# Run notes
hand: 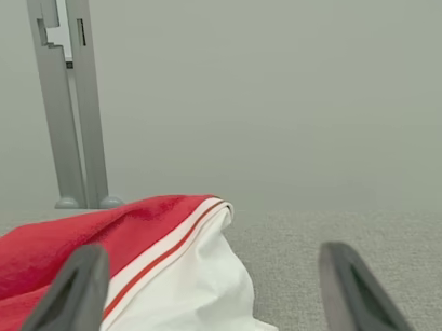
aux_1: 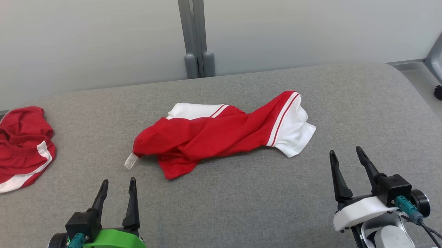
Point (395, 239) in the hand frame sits 43.6 centimeters from the camera.
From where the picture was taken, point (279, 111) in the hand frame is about 76.9 centimeters away.
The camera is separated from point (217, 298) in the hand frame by 28.7 centimeters.
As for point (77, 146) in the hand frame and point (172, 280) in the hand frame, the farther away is point (77, 146) in the hand frame.
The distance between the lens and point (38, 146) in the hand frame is 78.8 centimeters.
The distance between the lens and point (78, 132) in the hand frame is 78.3 centimeters.
